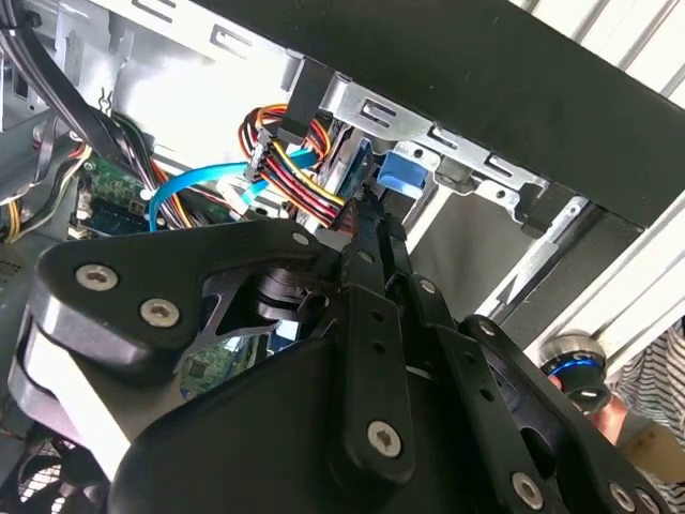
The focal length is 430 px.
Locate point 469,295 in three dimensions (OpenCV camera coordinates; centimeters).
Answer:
(7.1, 2.2, 23.3)

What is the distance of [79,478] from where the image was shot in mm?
333

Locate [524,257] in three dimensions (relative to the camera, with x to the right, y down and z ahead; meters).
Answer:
(0.071, 0.001, 0.163)

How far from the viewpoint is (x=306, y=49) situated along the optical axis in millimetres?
117

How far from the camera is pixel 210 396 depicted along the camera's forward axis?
66 millimetres

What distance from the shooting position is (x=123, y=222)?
313mm

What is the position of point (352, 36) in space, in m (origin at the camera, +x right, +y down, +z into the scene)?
(0.003, -0.059, 0.115)

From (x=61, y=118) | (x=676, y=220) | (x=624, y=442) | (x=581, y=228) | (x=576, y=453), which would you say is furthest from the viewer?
(x=624, y=442)

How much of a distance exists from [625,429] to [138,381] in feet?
7.800

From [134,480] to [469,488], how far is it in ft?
0.168

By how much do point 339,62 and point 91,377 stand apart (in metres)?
0.098

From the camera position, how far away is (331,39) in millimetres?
115

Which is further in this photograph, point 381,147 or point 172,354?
point 381,147

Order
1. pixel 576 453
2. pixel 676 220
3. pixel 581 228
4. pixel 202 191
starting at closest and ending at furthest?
pixel 576 453, pixel 581 228, pixel 202 191, pixel 676 220

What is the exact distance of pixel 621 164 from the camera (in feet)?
0.439

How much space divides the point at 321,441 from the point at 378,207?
10.6 centimetres

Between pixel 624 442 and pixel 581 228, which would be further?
pixel 624 442

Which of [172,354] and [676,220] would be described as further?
[676,220]

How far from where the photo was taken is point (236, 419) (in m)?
0.064

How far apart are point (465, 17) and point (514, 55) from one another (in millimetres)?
18

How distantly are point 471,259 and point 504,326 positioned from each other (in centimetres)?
7.4

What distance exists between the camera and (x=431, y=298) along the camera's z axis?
12.2 centimetres

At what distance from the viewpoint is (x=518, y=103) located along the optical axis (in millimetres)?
124
